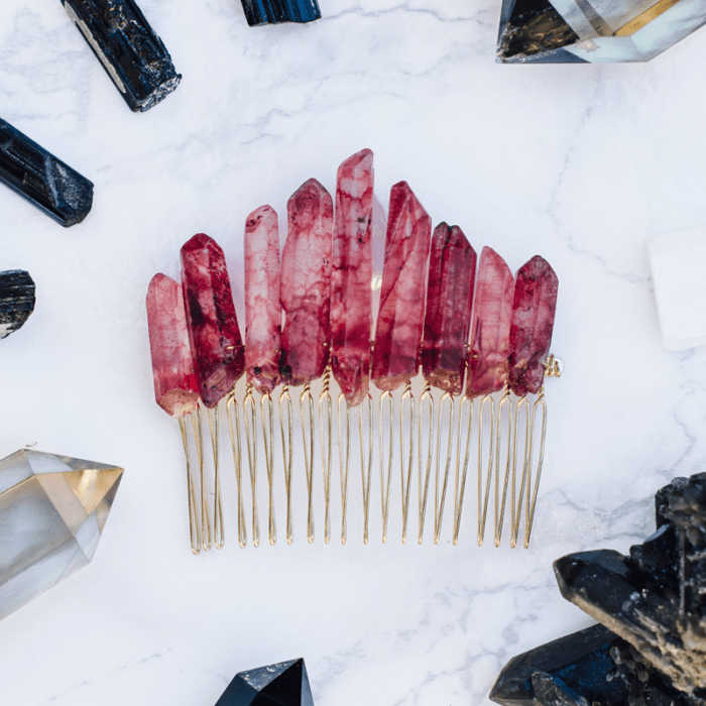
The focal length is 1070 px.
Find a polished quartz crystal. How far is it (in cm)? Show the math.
Pixel: (353, 276)
Edge pixels: (349, 403), (357, 153)
Size in pixels = sqrt((357 - 349)^2 + (403 - 153)^2) = 250 px
Actual size ≈ 5.3 cm
Depth = focal length * actual size / size in pixels = 1070 * 5.3 / 250 = 22.7 cm
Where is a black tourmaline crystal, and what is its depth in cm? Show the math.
Pixel: (269, 686)
Edge pixels: (223, 693), (308, 681)
Size in pixels = sqrt((308 - 223)^2 + (693 - 681)^2) = 86 px
Actual size ≈ 1.9 cm
Depth = focal length * actual size / size in pixels = 1070 * 1.9 / 86 = 23.6 cm
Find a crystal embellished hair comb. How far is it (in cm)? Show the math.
Pixel: (344, 355)
Edge pixels: (150, 340), (544, 394)
Size in pixels = sqrt((544 - 150)^2 + (394 - 340)^2) = 398 px
Actual size ≈ 8.6 cm
Depth = focal length * actual size / size in pixels = 1070 * 8.6 / 398 = 23.1 cm
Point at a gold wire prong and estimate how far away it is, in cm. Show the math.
Pixel: (190, 491)
Edge pixels: (183, 417), (197, 553)
Size in pixels = sqrt((197 - 183)^2 + (553 - 417)^2) = 137 px
Actual size ≈ 3.1 cm
Depth = focal length * actual size / size in pixels = 1070 * 3.1 / 137 = 24.2 cm
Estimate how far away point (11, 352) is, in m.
0.244
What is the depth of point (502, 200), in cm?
24.8
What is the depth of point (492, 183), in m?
0.248
